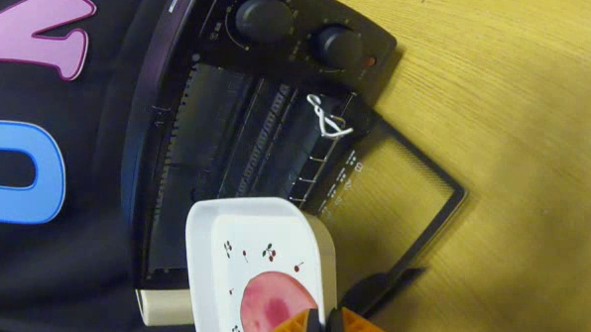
Q1. What's the camera depth reading for the spot at (571,24)? No need to be exact. Reply in plain English.
A1. 141 mm or so.

Q2. Verify: the spot at (482,209) has smaller depth from the camera than the spot at (547,269).
A2. no

Q3. Estimate how far from the lens the white square dish at (243,248) is. No need to be exact. Reply in plain English.
A3. Maybe 213 mm.

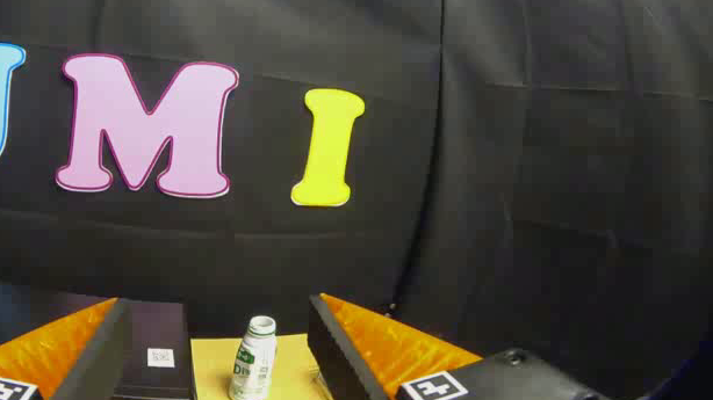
Q4. What's the camera depth reading for the small bottle at (253,361)? No need to be exact. Reply in plain English.
A4. 475 mm or so.

Q5. Verify: the black toaster oven at (130,383) has smaller depth from the camera than the spot at (85,63).
A5. yes

Q6. Estimate how far from the lens the spot at (402,297) is. No need to be exact. Reply in plain English.
A6. Maybe 1138 mm.

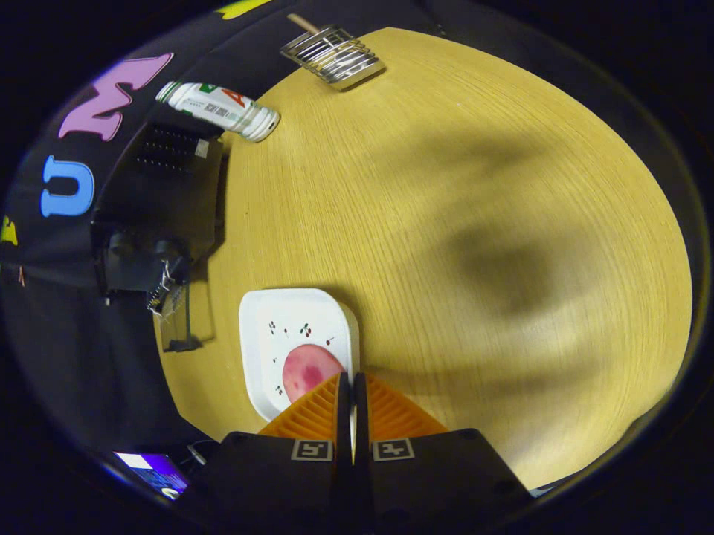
Q7. What's the camera depth reading for the round pink food at (310,370)? No need to be exact. Reply in plain English.
A7. 172 mm or so.

Q8. Verify: the black toaster oven at (161,200) has smaller depth from the camera than the spot at (422,137).
A8. no

Q9. Estimate how far from the lens the white square plate at (291,326) is. No need to be exact. Reply in plain English.
A9. Maybe 201 mm.

